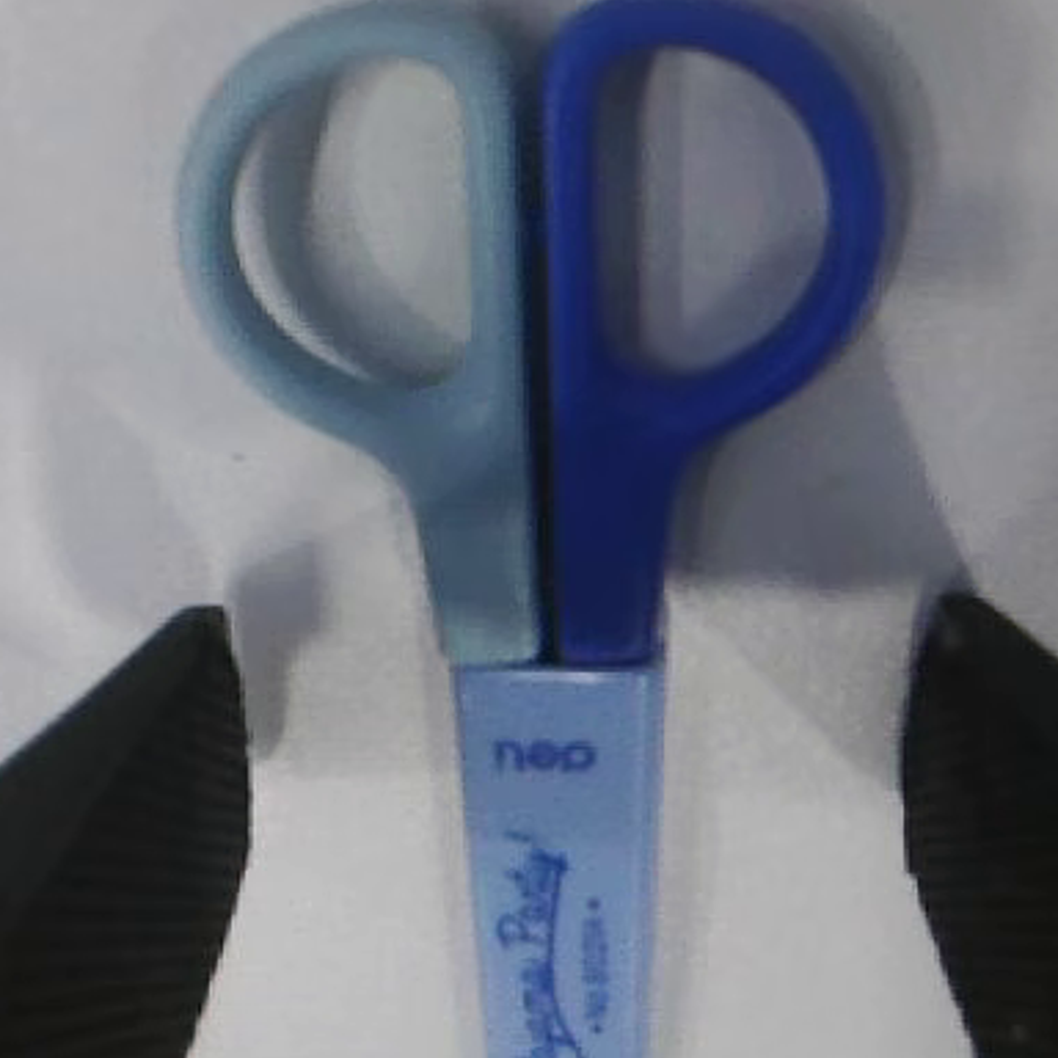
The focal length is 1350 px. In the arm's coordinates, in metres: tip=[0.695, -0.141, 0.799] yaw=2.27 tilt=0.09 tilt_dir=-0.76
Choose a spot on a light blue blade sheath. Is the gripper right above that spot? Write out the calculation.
Light blue blade sheath: pixel (560, 822)
Going straight down, the gripper lands at: (568, 638)
Offset right in the picture: about 0.000 m
Offset up in the picture: about -0.013 m
Picture right, in the arm's axes = (cos(yaw), sin(yaw)) = (cos(2.27), sin(2.27)) = (-0.644, 0.765)
Picture up, in the arm's axes = (-sin(yaw), cos(yaw)) = (-0.765, -0.644)
Move = offset right * picture right + offset up * picture up = 0.000 * (-0.644, 0.765) + (-0.013) * (-0.765, -0.644) = (0.010, 0.008) m
New position = tip + move = (0.695, -0.141) + (0.010, 0.008) = (0.705, -0.133) m
Length of the move = sqrt(0.010^2 + 0.008^2) = 0.013 m
Lined up (within 0.02 m)? 0.013 < 0.02, so yes
